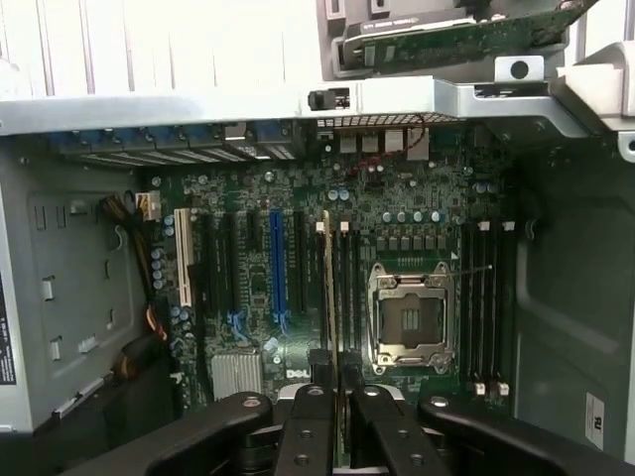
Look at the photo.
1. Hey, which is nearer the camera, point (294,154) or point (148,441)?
point (148,441)
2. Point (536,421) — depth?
approximately 31.6 centimeters
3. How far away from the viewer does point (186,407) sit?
approximately 36.9 centimeters
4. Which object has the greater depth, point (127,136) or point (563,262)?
point (563,262)
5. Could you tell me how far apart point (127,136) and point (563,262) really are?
approximately 30.2 centimeters
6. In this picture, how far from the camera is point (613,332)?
approximately 22.4 centimeters
